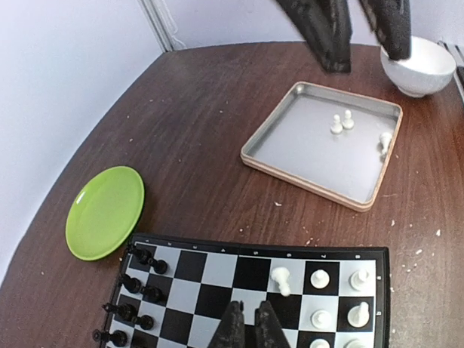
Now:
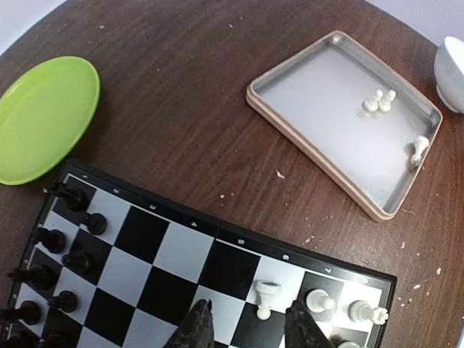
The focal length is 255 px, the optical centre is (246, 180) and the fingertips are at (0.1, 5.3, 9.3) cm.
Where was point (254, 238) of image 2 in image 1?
[264, 248]
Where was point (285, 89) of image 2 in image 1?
[269, 143]
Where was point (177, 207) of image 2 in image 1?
[211, 243]
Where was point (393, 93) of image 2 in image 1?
[348, 112]
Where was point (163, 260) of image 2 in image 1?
[207, 278]
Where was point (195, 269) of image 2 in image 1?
[228, 278]
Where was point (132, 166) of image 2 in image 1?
[178, 228]
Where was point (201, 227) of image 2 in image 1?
[228, 251]
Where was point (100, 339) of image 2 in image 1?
[171, 343]
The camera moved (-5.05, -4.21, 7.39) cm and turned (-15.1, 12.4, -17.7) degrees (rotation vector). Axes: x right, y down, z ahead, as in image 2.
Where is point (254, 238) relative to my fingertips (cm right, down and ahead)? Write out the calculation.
In image 1: (264, 248)
Lens distortion: small
Corrected for the turn = (264, 248) rotated by (15.1, -12.4, 17.7) degrees = (198, 174)
Shift in y = 174 − 238 = -64 px
Pixels from centre = 174 − 180 = -6 px
Depth = (focal length × move down − pixels from centre × move ahead) ÷ shift = (255 × (-4.21) − (-6) × 7.39) ÷ (-64) = (-1073.55 − (-44.34)) ÷ (-64) = -1029.21 ÷ (-64) = 16.1 cm
Right of the camera = (x − centre x) × depth ÷ focal length = (254 − 246) × 16.1 ÷ 255 = 0.5 cm
Down from the camera = (y − centre y) × depth ÷ focal length = (238 − 180) × 16.1 ÷ 255 = 3.7 cm
From the fingertips = (right, down, depth) − fingertips = (0.5, 3.7, 16.1) − (0.1, 5.3, 9.3) = (0.4, -1.6, 6.8) cm
Would closing now pinch that exact spot? no
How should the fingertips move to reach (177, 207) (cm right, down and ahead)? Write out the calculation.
In image 1: (211, 243)
Lens distortion: small
Corrected for the turn = (211, 243) rotated by (15.1, -12.4, 17.7) degrees = (146, 154)
Shift in y = 154 − 207 = -53 px
Pixels from centre = 154 − 180 = -26 px
Depth = (focal length × move down − pixels from centre × move ahead) ÷ shift = (255 × (-4.21) − (-26) × 7.39) ÷ (-53) = (-1073.55 − (-192.14)) ÷ (-53) = -881.41 ÷ (-53) = 16.6 cm
Right of the camera = (x − centre x) × depth ÷ focal length = (177 − 246) × 16.6 ÷ 255 = -4.5 cm
Down from the camera = (y − centre y) × depth ÷ focal length = (207 − 180) × 16.6 ÷ 255 = 1.8 cm
From the fingertips = (right, down, depth) − fingertips = (-4.5, 1.8, 16.6) − (0.1, 5.3, 9.3) = (-4.6, -3.5, 7.3) cm
Would closing now pinch that exact spot? no
